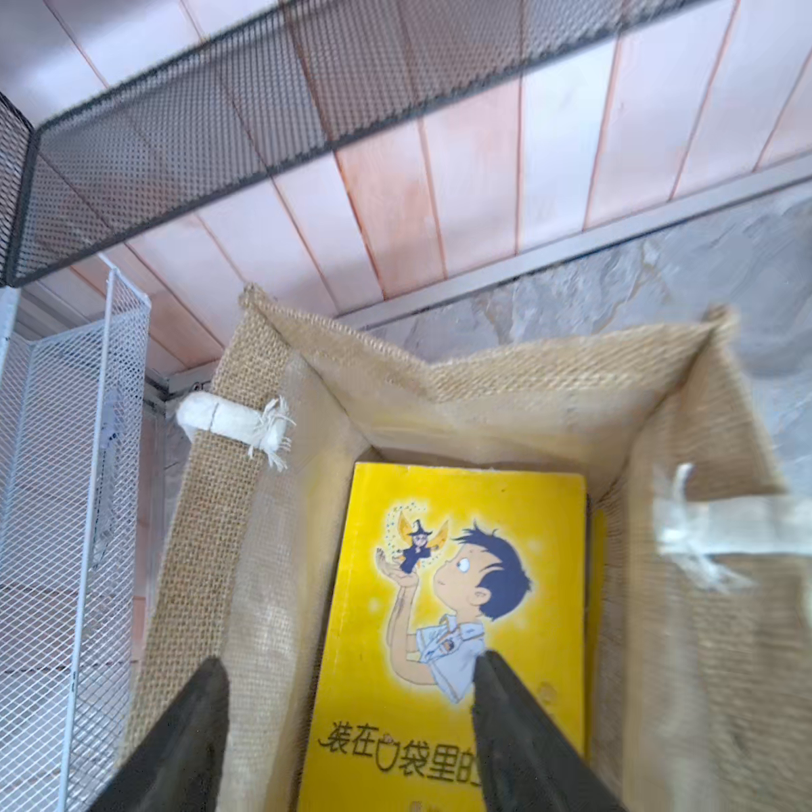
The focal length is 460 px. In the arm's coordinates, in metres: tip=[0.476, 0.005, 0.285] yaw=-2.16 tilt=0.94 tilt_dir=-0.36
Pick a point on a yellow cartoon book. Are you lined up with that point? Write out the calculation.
Yellow cartoon book: at (459, 579)
Where the gripper would land if lowered vertically: (450, 652)
Gap right in the image ≈ 0.009 m
Gap up in the image ≈ 0.035 m
Image right, in the arm's axes = (cos(yaw), sin(yaw)) = (cos(-2.16), sin(-2.16)) = (-0.556, -0.831)
Image up, in the arm's axes = (-sin(yaw), cos(yaw)) = (0.831, -0.556)
Move = gap right · image right + gap up · image up = 0.009 · (-0.556, -0.831) + 0.035 · (0.831, -0.556) = (0.024, -0.027) m
Target = tip + move = (0.476, 0.005) + (0.024, -0.027) = (0.500, -0.022) m
Distance to move = √(0.024² + (-0.027)²) = 0.036 m
Lined up (within 0.02 m)? 0.036 ≥ 0.02, so no
